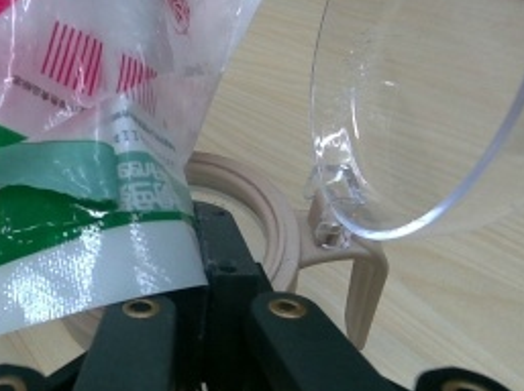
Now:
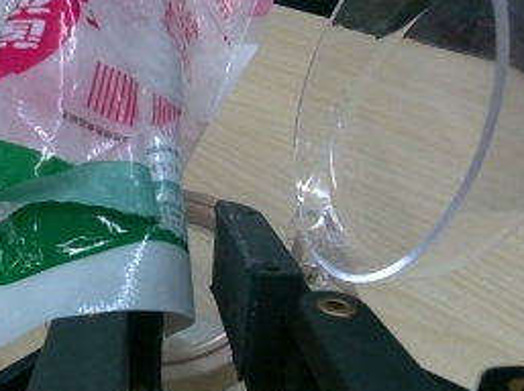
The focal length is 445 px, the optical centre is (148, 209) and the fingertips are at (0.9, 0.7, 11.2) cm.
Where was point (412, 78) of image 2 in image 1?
[440, 24]
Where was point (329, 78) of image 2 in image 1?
[345, 28]
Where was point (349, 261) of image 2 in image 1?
[373, 217]
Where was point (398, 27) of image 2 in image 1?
out of view
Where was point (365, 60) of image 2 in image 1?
[385, 6]
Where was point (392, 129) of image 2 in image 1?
[419, 77]
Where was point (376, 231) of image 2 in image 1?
[401, 185]
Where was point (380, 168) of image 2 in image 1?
[406, 121]
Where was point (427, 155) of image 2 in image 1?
[459, 104]
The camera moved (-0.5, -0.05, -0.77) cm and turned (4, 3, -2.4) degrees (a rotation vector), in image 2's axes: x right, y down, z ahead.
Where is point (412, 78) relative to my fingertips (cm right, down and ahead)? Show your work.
Match in image 1: (440, 24)
Lens distortion: small
Without the rotation = (440, 24) rotated by (-4, -3, 2.4) degrees = (408, 76)
Disparity in x = 408 − 412 = -4 px, too small to triangulate
Estimated depth ≈ 12.7 cm
Right of the camera = (x − centre x) × depth ÷ focal length = (412 − 148) × 12.7 ÷ 445 = 7.5 cm
Down from the camera = (y − centre y) × depth ÷ focal length = (78 − 209) × 12.7 ÷ 445 = -3.7 cm
Offset = (right, down, depth) − fingertips = (7.5, -3.7, 12.7) − (0.9, 0.7, 11.2) = (6.6, -4.4, 1.5) cm
Between the fingers? no
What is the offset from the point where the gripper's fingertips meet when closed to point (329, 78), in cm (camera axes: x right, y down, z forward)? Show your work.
Match in image 1: (345, 28)
Lens distortion: small
Without the rotation = (345, 28) rotated by (-4, -3, 2.4) degrees = (320, 74)
Disparity in x = 320 − 329 = -9 px, too small to triangulate
Estimated depth ≈ 13.8 cm
Right of the camera = (x − centre x) × depth ÷ focal length = (329 − 148) × 13.8 ÷ 445 = 5.6 cm
Down from the camera = (y − centre y) × depth ÷ focal length = (78 − 209) × 13.8 ÷ 445 = -4.1 cm
Offset = (right, down, depth) − fingertips = (5.6, -4.1, 13.8) − (0.9, 0.7, 11.2) = (4.7, -4.8, 2.6) cm
Between the fingers? no
